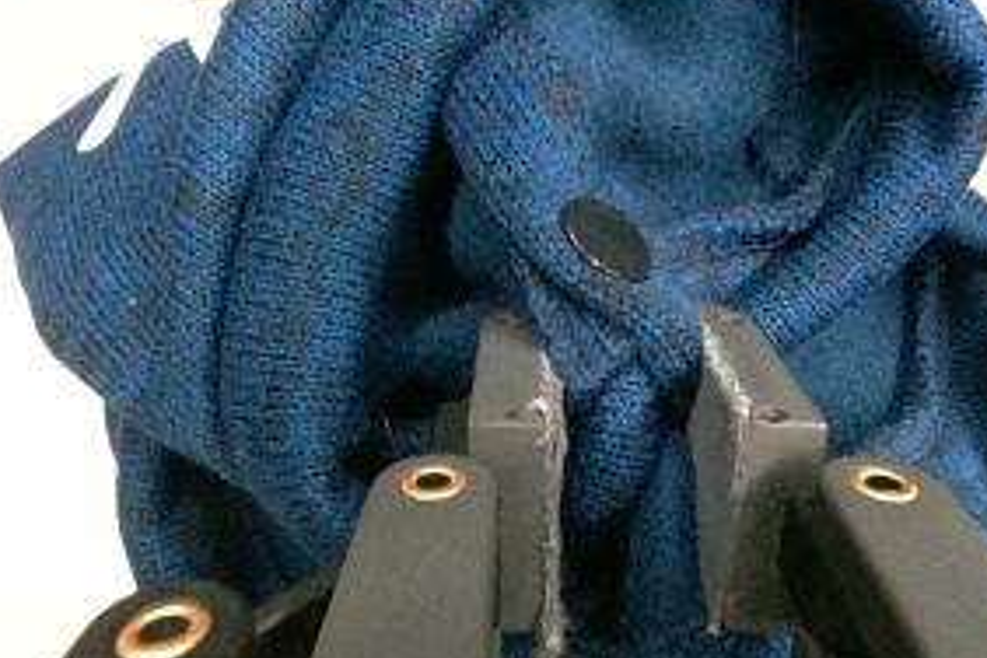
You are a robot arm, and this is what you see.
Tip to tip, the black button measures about 0.5 inches.
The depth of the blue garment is 3.7 inches.
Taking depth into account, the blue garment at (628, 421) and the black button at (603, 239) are 0.9 inches apart.
